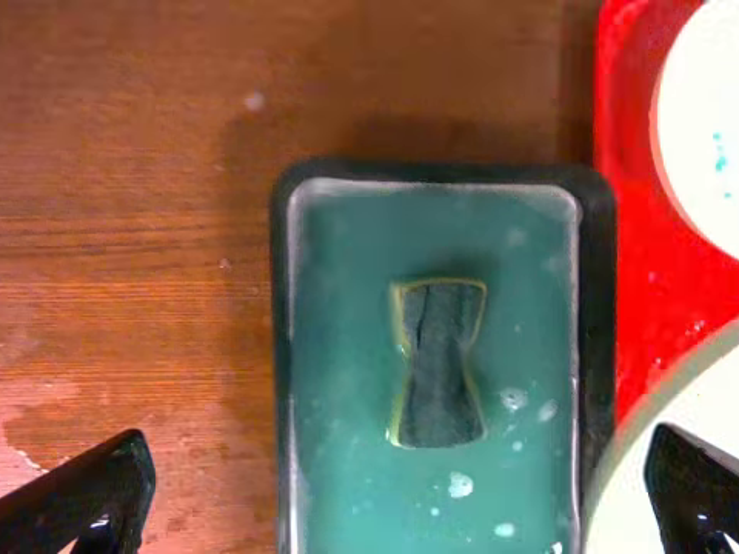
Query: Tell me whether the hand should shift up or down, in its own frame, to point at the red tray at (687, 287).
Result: Down
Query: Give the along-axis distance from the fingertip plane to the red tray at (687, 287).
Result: Approximately 0.223 metres
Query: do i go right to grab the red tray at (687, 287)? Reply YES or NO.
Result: YES
